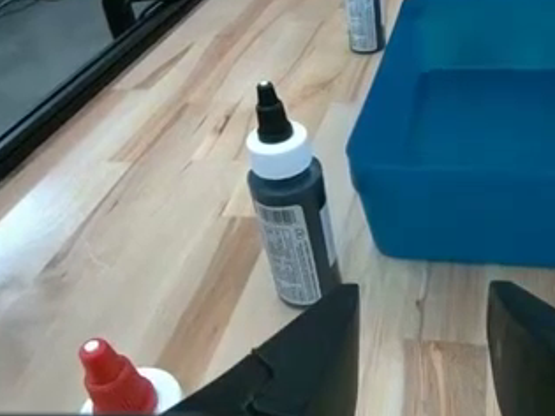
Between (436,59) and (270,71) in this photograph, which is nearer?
(436,59)

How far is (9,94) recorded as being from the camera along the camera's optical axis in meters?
2.759

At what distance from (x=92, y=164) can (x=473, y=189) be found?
30.3 centimetres

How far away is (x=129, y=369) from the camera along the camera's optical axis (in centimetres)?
14.9

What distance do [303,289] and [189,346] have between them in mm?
64

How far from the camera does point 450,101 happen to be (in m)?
0.439

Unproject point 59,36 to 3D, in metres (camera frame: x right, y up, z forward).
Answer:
(-1.133, 0.910, 3.251)

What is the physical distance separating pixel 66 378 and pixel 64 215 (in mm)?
143

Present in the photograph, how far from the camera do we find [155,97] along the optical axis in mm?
536

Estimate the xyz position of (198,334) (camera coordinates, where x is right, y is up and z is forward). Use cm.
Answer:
(-3.9, -6.5, 30.5)

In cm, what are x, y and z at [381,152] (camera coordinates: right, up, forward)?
(6.6, 3.5, 35.6)

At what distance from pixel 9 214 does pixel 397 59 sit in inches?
11.54

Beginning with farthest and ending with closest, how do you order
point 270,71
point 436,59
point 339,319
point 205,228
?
point 270,71 → point 436,59 → point 205,228 → point 339,319

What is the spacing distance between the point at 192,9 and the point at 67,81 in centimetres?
21.7

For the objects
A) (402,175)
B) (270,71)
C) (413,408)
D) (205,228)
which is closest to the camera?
(413,408)

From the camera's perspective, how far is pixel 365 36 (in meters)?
0.524

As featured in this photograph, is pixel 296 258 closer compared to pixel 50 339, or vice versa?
pixel 296 258

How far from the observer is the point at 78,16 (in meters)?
3.437

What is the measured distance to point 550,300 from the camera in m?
0.269

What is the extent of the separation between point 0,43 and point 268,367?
11.955ft

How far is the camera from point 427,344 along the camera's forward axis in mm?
266

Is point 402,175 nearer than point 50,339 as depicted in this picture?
Yes

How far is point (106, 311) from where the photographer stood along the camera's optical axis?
13.14 inches
